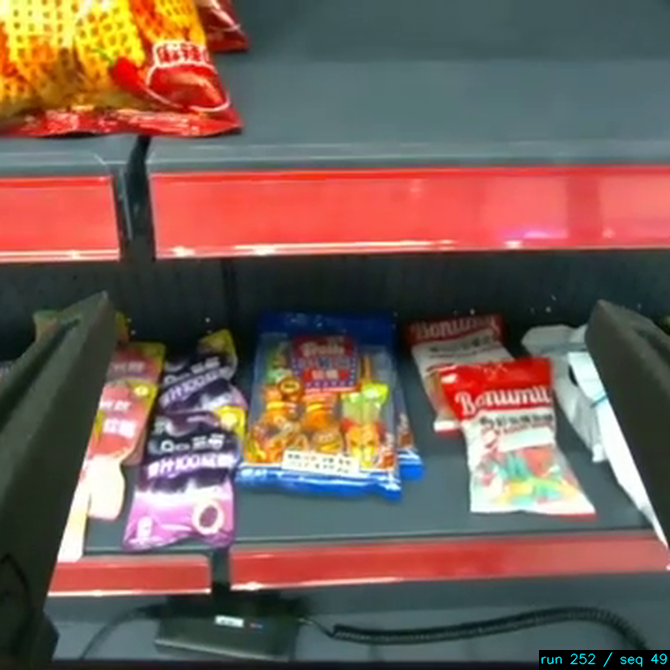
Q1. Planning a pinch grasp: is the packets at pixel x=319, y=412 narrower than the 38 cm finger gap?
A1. Yes

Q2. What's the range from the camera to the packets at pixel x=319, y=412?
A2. 61.9 cm

